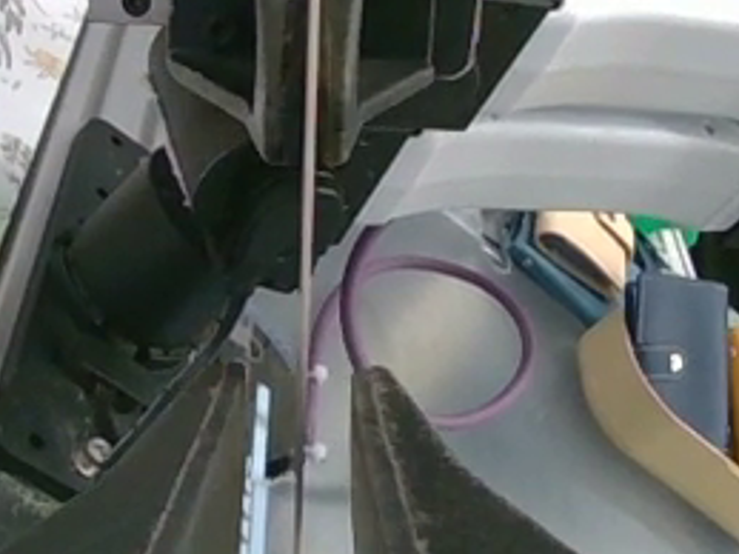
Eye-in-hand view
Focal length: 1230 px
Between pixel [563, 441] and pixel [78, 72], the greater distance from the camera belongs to pixel [563, 441].
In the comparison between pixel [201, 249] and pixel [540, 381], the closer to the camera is pixel [201, 249].
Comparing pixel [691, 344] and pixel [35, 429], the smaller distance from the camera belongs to pixel [35, 429].
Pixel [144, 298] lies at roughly 0.446 m from the camera.
